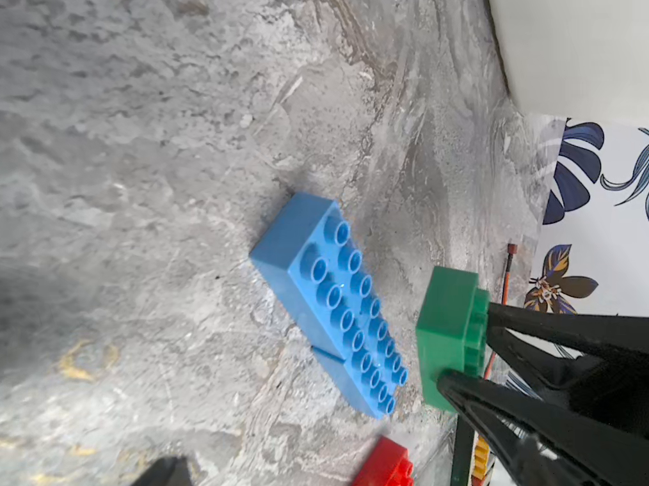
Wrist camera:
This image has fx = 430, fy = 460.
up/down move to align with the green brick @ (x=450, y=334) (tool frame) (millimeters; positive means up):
-33
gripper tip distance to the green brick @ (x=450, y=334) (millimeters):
104
